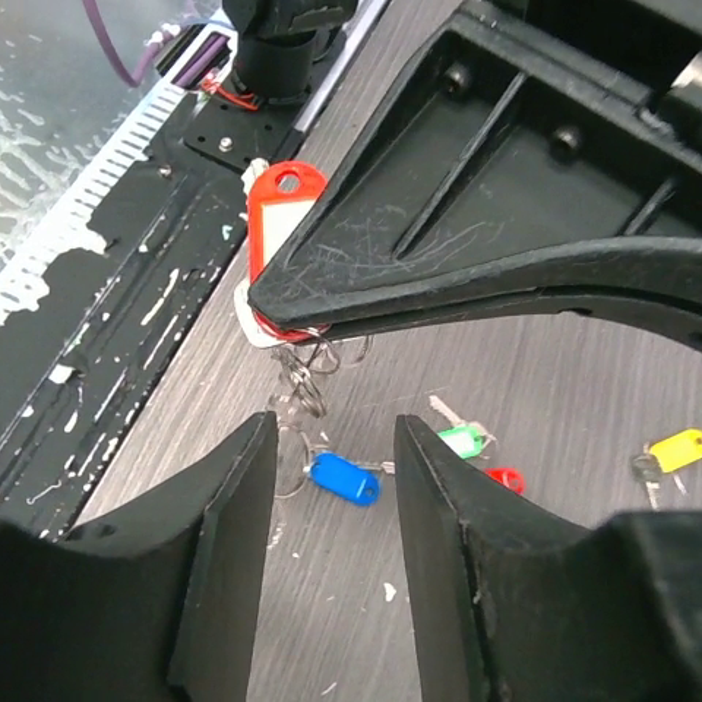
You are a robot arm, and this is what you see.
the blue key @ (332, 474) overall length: 4.8 cm
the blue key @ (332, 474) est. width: 2.2 cm
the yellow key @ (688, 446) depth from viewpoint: 43.0 cm
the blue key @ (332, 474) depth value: 37.2 cm
